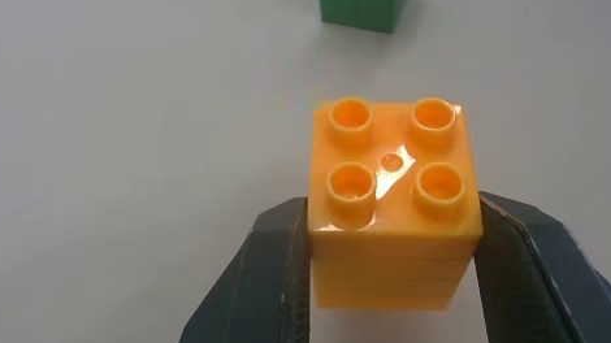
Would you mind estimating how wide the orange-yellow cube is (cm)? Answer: around 3.1 cm
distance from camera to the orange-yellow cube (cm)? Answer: around 9.5 cm
